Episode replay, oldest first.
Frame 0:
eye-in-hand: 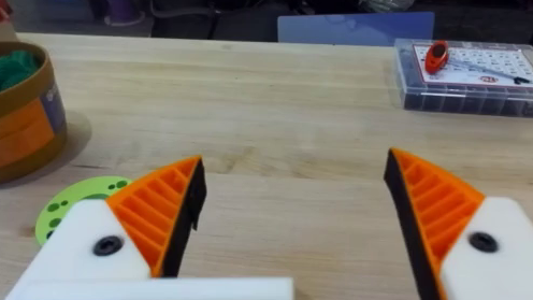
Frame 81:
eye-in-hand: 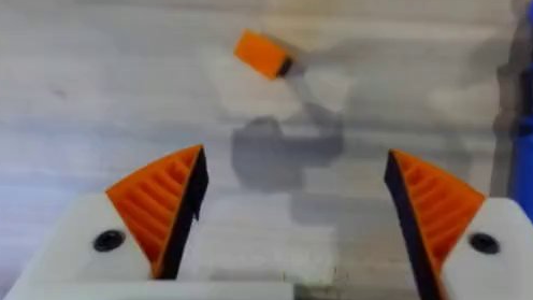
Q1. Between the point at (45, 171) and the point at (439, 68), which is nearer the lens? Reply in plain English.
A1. the point at (439, 68)

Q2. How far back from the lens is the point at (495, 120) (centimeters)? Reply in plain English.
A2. The depth is 30.4 cm.

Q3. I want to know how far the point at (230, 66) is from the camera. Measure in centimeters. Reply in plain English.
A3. 32.0 cm, roughly.

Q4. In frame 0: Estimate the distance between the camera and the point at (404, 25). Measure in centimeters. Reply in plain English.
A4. I'd estimate 140.4 cm.

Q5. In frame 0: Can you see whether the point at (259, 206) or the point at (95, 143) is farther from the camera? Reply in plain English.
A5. The point at (95, 143) is the farther one.

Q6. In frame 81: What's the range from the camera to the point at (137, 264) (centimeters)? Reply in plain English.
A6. 11.5 cm or so.

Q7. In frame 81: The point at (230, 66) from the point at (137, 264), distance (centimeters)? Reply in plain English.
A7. I'd say 22.8 cm.

